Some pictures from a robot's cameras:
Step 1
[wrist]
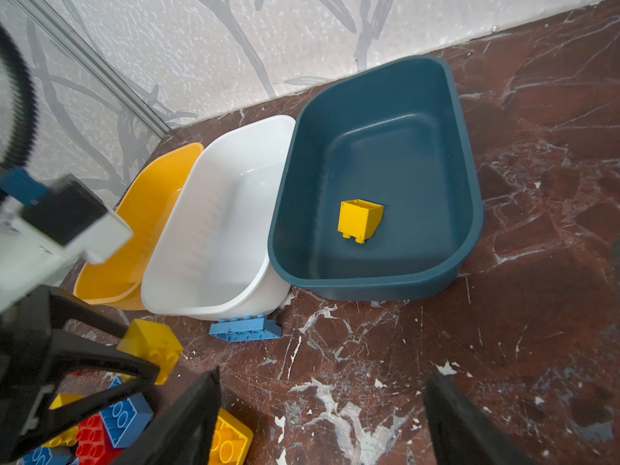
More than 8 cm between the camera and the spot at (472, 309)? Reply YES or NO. YES
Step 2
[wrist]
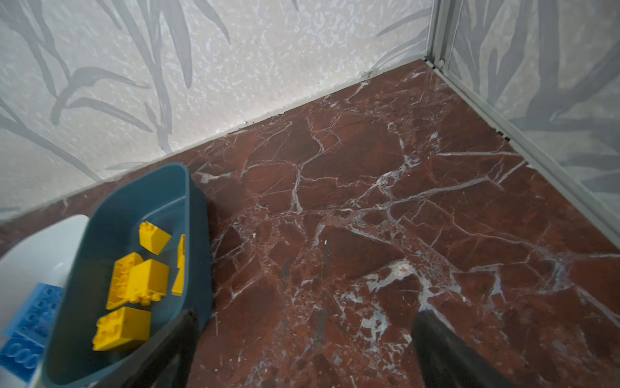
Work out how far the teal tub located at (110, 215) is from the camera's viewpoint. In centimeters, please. 33.8
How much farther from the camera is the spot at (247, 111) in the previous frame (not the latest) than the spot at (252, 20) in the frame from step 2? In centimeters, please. 19.0
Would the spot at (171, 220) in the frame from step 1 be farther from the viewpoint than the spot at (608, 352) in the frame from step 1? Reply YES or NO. YES
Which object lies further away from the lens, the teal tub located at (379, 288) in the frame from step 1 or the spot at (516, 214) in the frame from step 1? spot at (516, 214) in the frame from step 1
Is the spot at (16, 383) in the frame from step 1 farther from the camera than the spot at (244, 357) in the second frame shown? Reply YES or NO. NO
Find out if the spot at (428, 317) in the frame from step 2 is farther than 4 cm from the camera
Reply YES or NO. YES
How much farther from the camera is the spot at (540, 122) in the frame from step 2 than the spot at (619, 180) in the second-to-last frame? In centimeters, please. 9.6
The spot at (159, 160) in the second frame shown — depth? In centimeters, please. 52.4
